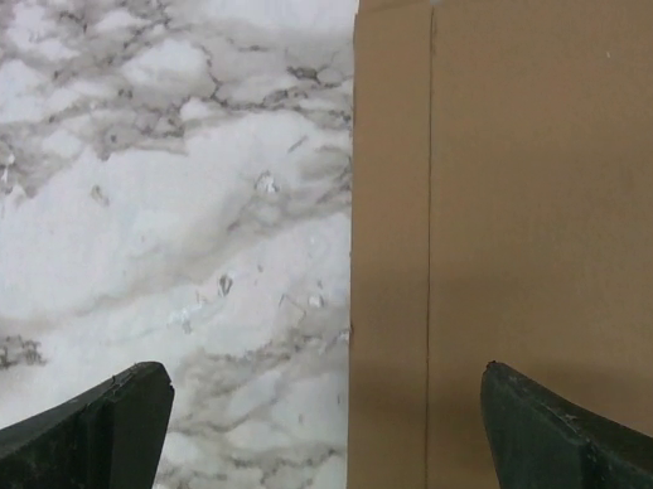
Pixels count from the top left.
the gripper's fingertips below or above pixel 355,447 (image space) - above
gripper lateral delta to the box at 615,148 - right 9.7 cm
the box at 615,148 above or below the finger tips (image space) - above
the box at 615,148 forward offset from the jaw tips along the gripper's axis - 7.7 cm
